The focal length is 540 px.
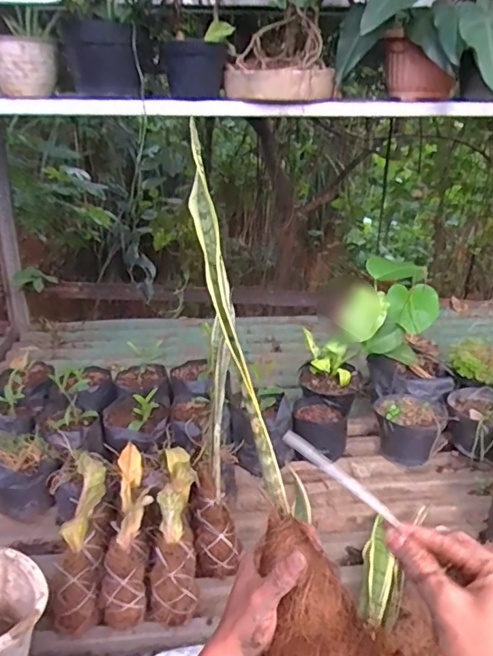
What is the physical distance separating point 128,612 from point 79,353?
3.219ft

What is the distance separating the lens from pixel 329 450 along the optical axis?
1273 millimetres

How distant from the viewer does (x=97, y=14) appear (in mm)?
1202

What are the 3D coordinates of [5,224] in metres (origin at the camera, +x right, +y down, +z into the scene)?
(-0.813, -0.350, 1.816)

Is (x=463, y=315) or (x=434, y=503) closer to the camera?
(x=434, y=503)

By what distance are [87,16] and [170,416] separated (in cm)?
93.1

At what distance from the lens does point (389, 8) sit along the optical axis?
1153 millimetres

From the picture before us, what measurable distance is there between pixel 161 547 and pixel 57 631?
0.650 feet

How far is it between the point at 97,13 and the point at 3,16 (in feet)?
0.674

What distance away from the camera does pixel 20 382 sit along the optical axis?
1.320 metres

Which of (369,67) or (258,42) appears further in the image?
(369,67)

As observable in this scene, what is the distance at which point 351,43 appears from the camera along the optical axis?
1213mm

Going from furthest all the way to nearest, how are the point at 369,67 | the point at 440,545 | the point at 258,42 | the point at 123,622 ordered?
1. the point at 369,67
2. the point at 258,42
3. the point at 123,622
4. the point at 440,545

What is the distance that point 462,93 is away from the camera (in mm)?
1422

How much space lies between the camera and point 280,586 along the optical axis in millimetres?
418

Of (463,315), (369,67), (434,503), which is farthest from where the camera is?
(463,315)

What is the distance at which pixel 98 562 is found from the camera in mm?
968

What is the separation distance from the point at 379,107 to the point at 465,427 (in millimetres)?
817

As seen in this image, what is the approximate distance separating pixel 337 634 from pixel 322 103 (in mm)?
1175

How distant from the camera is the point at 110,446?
1.187 meters

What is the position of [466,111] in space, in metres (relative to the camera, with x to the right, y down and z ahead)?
(0.555, -0.548, 1.342)

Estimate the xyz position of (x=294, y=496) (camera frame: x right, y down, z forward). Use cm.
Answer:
(10.7, 37.3, 119.6)

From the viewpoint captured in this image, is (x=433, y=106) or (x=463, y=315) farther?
(x=463, y=315)
